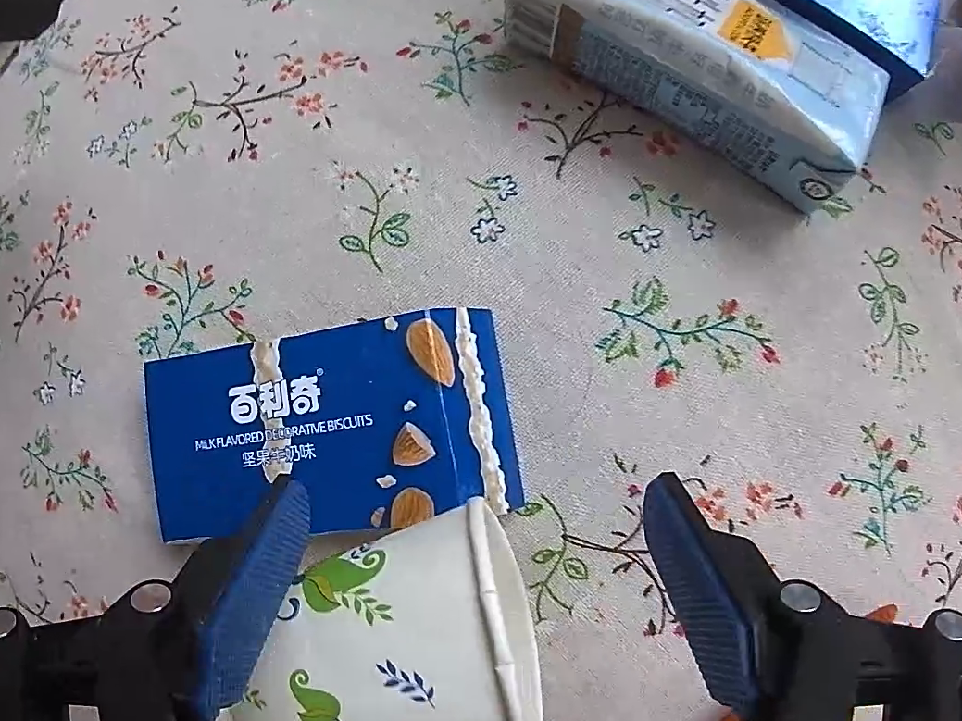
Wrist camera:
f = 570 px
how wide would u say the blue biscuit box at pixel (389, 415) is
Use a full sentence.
The blue biscuit box at pixel (389, 415) has a width of 0.053 meters.
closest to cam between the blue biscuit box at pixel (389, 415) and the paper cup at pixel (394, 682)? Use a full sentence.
Of the blue biscuit box at pixel (389, 415) and the paper cup at pixel (394, 682), the one in front from the camera's view is the paper cup.
